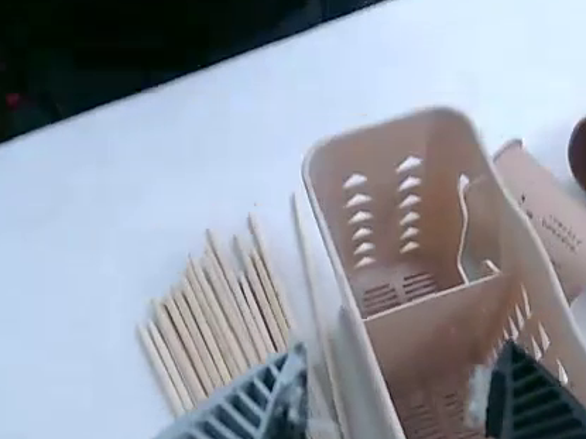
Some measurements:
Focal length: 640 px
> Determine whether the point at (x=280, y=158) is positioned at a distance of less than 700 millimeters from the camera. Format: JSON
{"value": true}
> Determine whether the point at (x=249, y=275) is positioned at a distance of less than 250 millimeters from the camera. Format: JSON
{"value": false}
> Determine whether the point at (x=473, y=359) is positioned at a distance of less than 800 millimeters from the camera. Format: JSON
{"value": true}
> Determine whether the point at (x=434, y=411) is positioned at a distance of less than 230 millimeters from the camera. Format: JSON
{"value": false}
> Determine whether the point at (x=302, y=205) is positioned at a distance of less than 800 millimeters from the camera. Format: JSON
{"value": true}
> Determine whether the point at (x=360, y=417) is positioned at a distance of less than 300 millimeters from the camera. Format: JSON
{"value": false}
